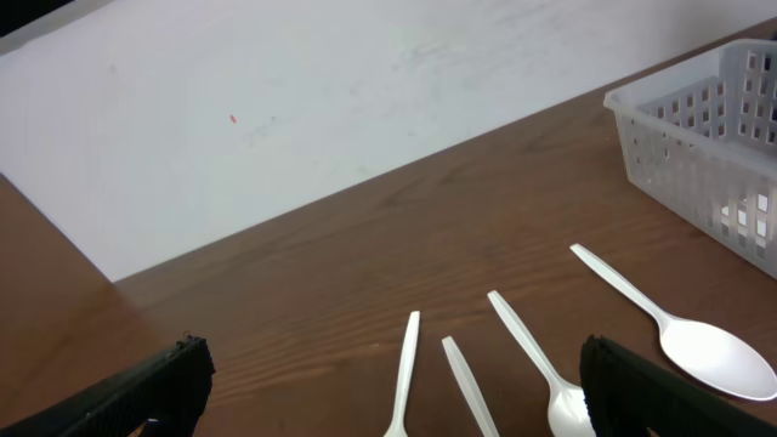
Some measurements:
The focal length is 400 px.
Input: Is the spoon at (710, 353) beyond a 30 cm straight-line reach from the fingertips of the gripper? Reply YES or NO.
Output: NO.
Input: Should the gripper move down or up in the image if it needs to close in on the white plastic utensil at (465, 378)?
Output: Down.
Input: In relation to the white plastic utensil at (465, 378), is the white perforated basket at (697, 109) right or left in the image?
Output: Right.
